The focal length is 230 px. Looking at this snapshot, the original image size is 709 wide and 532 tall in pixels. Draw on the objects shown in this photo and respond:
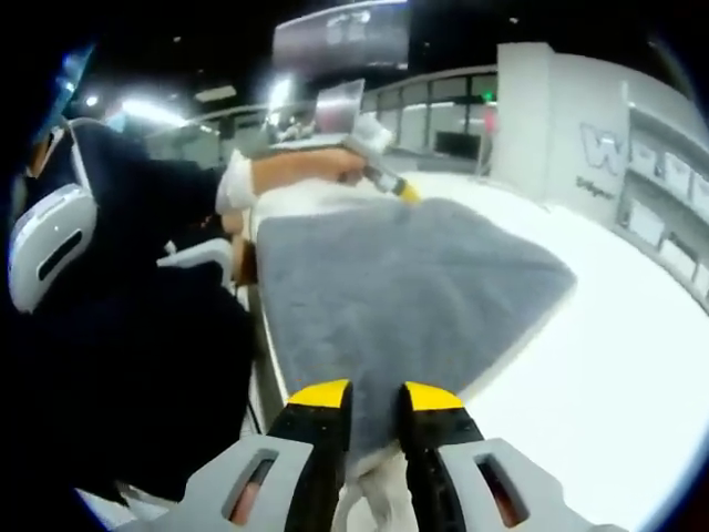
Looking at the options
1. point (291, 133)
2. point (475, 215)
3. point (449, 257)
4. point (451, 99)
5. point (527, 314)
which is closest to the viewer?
point (527, 314)

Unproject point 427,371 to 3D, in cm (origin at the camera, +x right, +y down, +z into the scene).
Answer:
(3.4, 5.6, 12.8)

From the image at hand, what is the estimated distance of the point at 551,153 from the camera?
1.715 metres

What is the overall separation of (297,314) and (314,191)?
46.7cm

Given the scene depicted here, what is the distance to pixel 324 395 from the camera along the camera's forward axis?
0.094 m

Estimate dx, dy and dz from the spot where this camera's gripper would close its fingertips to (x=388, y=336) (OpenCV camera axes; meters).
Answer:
(0.002, -0.016, 0.025)

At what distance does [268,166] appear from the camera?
381 mm

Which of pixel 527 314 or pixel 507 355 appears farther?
pixel 527 314

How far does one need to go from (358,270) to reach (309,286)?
4.9 cm

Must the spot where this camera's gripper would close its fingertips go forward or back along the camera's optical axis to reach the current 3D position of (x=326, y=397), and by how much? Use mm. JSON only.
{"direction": "back", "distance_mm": 36}

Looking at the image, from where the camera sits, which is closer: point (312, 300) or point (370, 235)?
point (312, 300)

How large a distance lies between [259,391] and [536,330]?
0.959 feet

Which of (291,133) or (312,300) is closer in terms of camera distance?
(312,300)

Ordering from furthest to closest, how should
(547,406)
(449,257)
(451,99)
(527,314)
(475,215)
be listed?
(451,99), (475,215), (449,257), (527,314), (547,406)

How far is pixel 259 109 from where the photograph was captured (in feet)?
12.086

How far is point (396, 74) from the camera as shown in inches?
145.88

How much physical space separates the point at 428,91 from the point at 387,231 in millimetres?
4845

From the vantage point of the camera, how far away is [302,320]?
16.2 centimetres

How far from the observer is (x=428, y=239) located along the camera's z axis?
281 mm

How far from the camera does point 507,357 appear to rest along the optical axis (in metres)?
0.138

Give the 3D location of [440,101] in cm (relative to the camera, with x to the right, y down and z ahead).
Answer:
(132.9, -324.6, 333.2)

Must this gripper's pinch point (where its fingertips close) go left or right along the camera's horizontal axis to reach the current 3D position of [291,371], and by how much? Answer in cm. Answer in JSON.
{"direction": "left", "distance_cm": 5.7}

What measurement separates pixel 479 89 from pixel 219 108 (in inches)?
198.25

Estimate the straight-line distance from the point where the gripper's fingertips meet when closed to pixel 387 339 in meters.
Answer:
0.027

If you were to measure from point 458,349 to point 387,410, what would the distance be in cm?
6.3

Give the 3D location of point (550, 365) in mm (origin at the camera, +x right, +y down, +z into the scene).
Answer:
(143, 70, 135)

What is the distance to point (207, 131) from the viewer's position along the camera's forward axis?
342.3 cm
